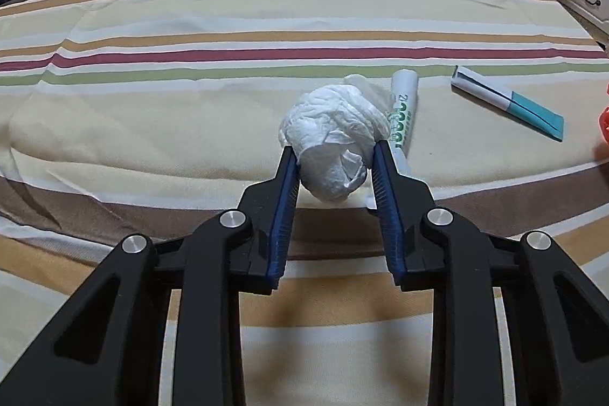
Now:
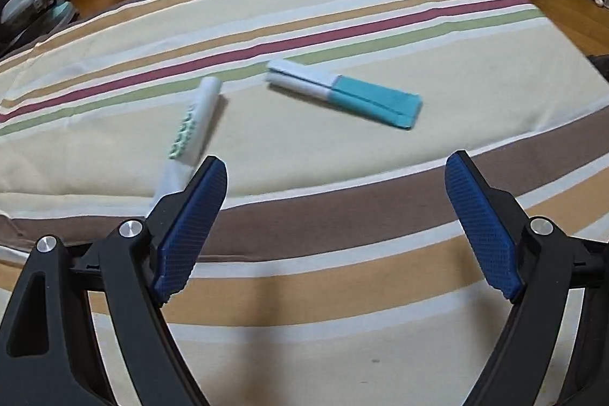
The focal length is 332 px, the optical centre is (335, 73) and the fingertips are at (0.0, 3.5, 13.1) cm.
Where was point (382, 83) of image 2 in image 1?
[539, 103]
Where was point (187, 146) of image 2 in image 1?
[406, 136]
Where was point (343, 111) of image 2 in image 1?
[516, 120]
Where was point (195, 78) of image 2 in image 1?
[367, 67]
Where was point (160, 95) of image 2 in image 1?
[328, 77]
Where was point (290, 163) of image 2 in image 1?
[492, 159]
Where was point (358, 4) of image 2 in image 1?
[496, 30]
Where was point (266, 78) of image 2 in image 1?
[451, 81]
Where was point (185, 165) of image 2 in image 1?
[403, 154]
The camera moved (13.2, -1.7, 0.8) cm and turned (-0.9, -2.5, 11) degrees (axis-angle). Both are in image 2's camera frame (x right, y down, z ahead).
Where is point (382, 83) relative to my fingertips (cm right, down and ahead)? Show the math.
Same point in image 1: (539, 103)
Lens distortion: too large to triangulate
Depth ≈ 20.0 cm
Right of the camera = (x - centre x) · depth / focal length = (382 - 335) · 20.0 / 332 = 2.8 cm
Down from the camera = (y - centre y) · depth / focal length = (83 - 73) · 20.0 / 332 = 0.6 cm
Offset = (right, down, depth) - fingertips = (2.8, 0.6, 20.0) - (0.0, 3.5, 13.1) = (2.8, -2.9, 6.9) cm
Would closing now pinch that exact spot? no
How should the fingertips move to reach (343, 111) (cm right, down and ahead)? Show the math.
Same point in image 1: (516, 120)
Lens distortion: too large to triangulate
Depth ≈ 18.8 cm
Right of the camera = (x - centre x) · depth / focal length = (343 - 335) · 18.8 / 332 = 0.5 cm
Down from the camera = (y - centre y) · depth / focal length = (111 - 73) · 18.8 / 332 = 2.2 cm
Offset = (right, down, depth) - fingertips = (0.5, 2.2, 18.8) - (0.0, 3.5, 13.1) = (0.5, -1.3, 5.7) cm
Would closing now pinch that exact spot? no
